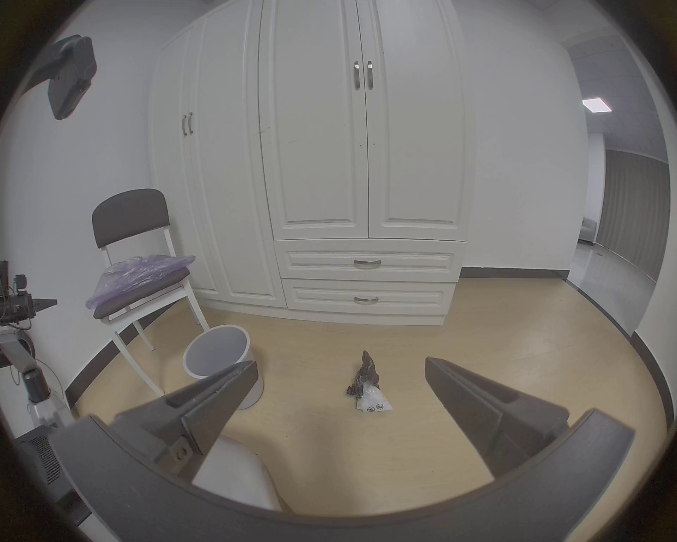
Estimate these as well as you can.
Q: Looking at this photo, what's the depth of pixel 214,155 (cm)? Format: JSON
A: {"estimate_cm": 61.4}
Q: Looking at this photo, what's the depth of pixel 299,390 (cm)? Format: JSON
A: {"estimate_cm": 58.8}
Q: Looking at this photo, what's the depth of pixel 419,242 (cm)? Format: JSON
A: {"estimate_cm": 66.3}
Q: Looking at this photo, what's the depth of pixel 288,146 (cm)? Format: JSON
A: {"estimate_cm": 57.8}
